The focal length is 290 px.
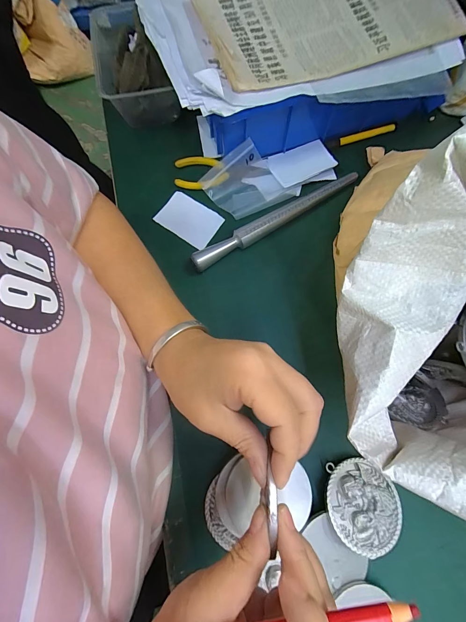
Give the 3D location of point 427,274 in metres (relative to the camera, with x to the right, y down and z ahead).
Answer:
(0.118, -0.022, 0.177)

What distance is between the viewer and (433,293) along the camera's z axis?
0.177 m

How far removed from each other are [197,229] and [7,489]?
0.996 ft

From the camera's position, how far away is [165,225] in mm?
368

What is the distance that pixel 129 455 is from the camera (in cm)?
20.6

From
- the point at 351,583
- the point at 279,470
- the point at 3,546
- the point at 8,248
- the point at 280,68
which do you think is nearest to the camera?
the point at 3,546

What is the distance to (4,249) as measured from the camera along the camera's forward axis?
5.68 inches

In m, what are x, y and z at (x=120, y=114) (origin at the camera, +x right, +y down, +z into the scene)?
(-0.155, -0.270, 0.403)

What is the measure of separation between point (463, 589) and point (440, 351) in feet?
0.719

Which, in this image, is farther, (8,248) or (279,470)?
(279,470)

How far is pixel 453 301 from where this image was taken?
0.565ft

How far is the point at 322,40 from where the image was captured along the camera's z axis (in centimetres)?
32.2

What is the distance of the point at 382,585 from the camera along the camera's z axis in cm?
26.3

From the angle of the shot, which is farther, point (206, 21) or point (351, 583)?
point (206, 21)

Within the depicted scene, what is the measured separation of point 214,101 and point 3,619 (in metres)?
0.387

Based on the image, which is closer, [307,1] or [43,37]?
[307,1]

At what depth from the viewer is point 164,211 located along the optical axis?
37.5cm

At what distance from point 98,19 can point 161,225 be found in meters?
1.874

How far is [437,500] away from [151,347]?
18.8 cm

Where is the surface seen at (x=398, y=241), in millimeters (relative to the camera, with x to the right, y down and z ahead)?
(96, -40, 169)

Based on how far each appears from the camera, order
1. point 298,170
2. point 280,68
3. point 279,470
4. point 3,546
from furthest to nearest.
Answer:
point 298,170 → point 280,68 → point 279,470 → point 3,546

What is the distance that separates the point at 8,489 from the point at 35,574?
1.57 inches

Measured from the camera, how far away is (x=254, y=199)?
1.212 ft
